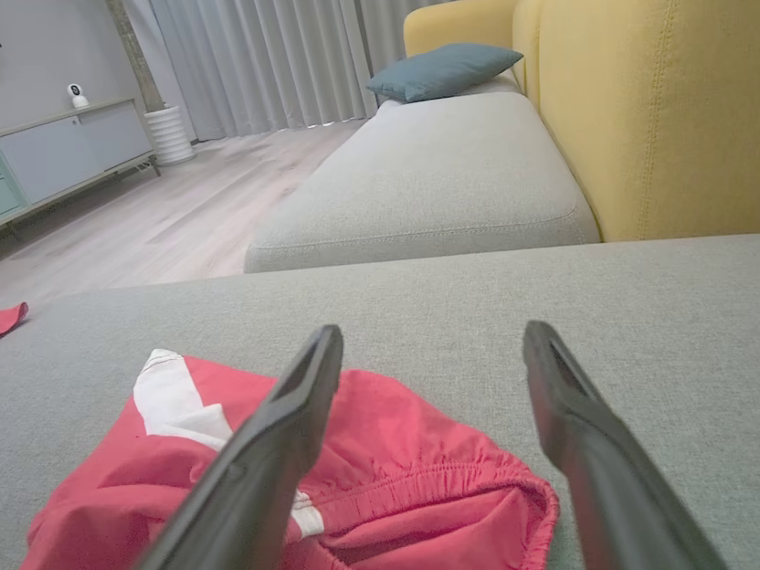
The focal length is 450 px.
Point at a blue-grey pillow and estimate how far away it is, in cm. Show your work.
Position in the image: (448, 69)
Endpoints: (379, 93), (509, 49)
Span in the image = √((509 − 379)² + (93 − 49)²) = 137 px
Actual span ≈ 51.6 cm
Distance from the camera = focal length × actual span / span in the image = 450 × 51.6 / 137 = 169.5 cm
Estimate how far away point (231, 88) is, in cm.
372.8
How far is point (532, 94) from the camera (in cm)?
159.6
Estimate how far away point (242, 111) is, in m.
3.821
